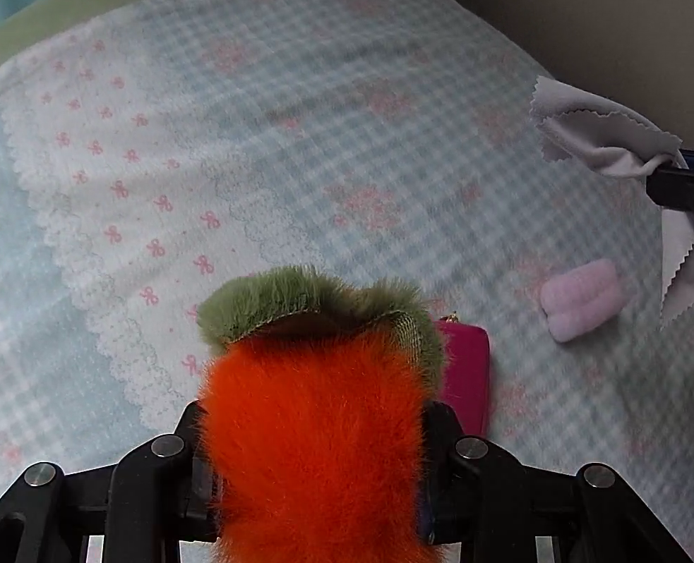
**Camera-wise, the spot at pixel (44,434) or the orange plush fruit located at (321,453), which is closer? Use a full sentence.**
Looking at the spot at pixel (44,434) and the orange plush fruit located at (321,453), what sits nearer the lens is the orange plush fruit located at (321,453).

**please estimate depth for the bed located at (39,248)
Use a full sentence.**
The bed located at (39,248) is at a depth of 296 millimeters.

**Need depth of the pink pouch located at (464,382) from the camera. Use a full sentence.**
Seen from the camera, the pink pouch located at (464,382) lies at a depth of 291 millimeters.

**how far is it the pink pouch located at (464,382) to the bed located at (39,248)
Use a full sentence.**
Measured in 3D, the distance from the pink pouch located at (464,382) to the bed located at (39,248) is 352 millimeters.

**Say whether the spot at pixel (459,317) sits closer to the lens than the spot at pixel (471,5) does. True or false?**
True

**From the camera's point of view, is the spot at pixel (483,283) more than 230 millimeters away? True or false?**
True

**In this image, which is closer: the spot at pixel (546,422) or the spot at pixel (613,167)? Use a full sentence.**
Of the two, the spot at pixel (546,422) and the spot at pixel (613,167), the one nearest the camera is the spot at pixel (613,167).

